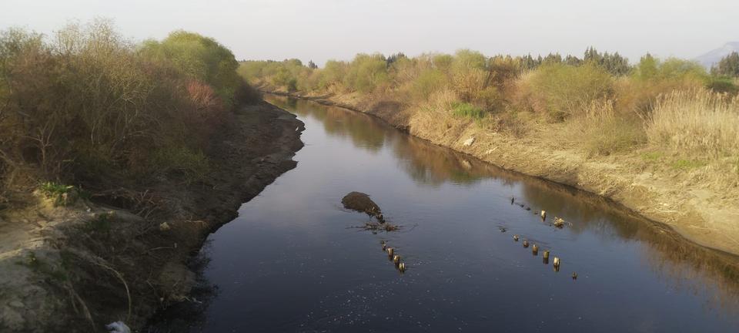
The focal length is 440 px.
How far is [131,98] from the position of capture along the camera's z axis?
16.2 metres

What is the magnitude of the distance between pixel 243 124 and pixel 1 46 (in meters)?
26.7

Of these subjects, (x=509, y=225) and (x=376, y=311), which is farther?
(x=509, y=225)

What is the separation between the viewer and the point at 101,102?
51.4 feet

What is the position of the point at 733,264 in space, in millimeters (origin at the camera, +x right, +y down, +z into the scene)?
(12991, 3471, 15758)

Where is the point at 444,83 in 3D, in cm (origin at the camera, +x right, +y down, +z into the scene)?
(765, -844, 4509)

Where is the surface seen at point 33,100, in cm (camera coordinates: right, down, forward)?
(-989, -194, 1302)

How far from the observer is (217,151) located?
26375mm

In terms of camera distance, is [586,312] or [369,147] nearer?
[586,312]

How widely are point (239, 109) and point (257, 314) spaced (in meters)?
37.9

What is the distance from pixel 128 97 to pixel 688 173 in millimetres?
24198

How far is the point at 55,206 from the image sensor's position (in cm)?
1196

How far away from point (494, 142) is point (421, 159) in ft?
19.7

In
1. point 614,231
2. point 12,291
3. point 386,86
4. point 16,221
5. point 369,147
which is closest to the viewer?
point 12,291

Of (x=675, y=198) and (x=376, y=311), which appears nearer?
(x=376, y=311)

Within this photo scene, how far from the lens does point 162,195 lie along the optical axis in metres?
17.1

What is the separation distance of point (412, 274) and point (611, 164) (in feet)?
54.3

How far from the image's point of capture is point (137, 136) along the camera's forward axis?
1759cm

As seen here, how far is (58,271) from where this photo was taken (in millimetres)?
9742

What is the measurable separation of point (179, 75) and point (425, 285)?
71.3ft

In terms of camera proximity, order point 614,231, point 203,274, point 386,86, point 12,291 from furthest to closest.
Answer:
point 386,86, point 614,231, point 203,274, point 12,291

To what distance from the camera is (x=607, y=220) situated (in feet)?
65.9

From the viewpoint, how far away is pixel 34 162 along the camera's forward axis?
1316cm
